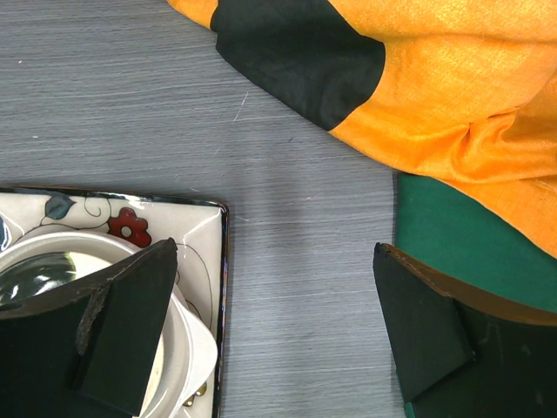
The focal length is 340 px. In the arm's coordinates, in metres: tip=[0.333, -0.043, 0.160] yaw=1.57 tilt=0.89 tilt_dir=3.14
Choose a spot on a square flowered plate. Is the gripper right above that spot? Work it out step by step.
Square flowered plate: pixel (142, 219)
Spot straight below the gripper: (275, 231)
Offset right in the image ≈ -0.109 m
Offset up in the image ≈ 0.010 m
Image right, in the arm's axes = (cos(yaw), sin(yaw)) = (cos(1.57), sin(1.57)) = (0.001, 1.000)
Image up, in the arm's axes = (-sin(yaw), cos(yaw)) = (-1.000, 0.001)
Move = offset right × image right + offset up × image up = -0.109 × (0.001, 1.000) + 0.010 × (-1.000, 0.001) = (-0.010, -0.109) m
Target = tip + move = (0.333, -0.043) + (-0.010, -0.109) = (0.323, -0.152) m
Length of the move = √((-0.010)² + (-0.109)²) = 0.109 m
Lined up (within 0.02 m)? 0.109 ≥ 0.02, so no
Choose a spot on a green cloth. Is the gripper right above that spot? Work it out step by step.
Green cloth: pixel (446, 230)
Spot straight below the gripper: (275, 231)
Offset right in the image ≈ 0.139 m
Offset up in the image ≈ 0.003 m
Image right, in the arm's axes = (cos(yaw), sin(yaw)) = (cos(1.57), sin(1.57)) = (0.001, 1.000)
Image up, in the arm's axes = (-sin(yaw), cos(yaw)) = (-1.000, 0.001)
Move = offset right × image right + offset up × image up = 0.139 × (0.001, 1.000) + 0.003 × (-1.000, 0.001) = (-0.003, 0.139) m
Target = tip + move = (0.333, -0.043) + (-0.003, 0.139) = (0.330, 0.096) m
Length of the move = √((-0.003)² + 0.139²) = 0.139 m
Lined up (within 0.02 m)? 0.139 ≥ 0.02, so no
